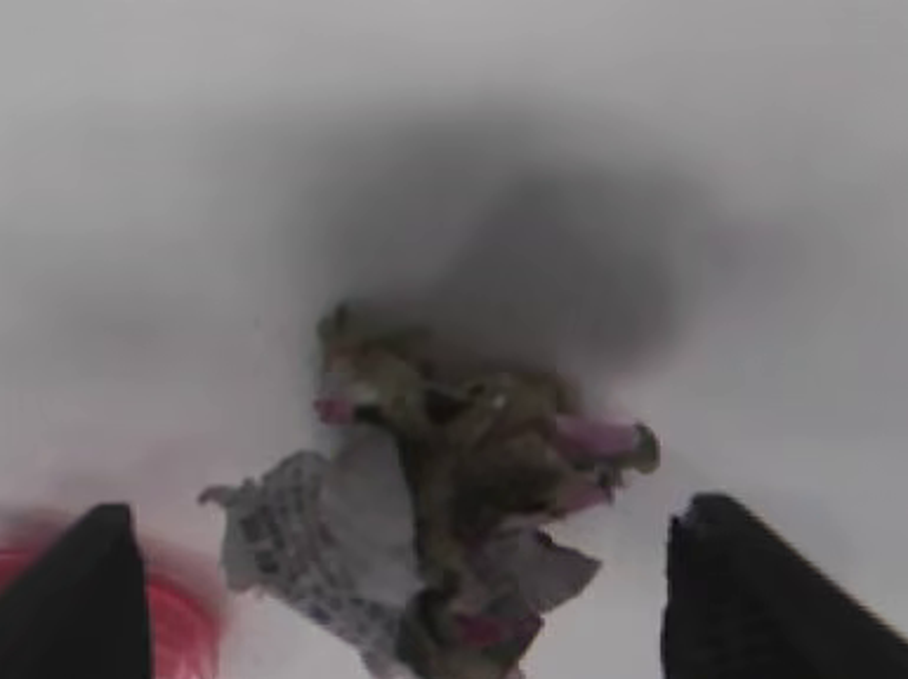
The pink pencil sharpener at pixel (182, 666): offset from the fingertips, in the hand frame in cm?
left by 2.9, down by 3.6, forward by 2.1
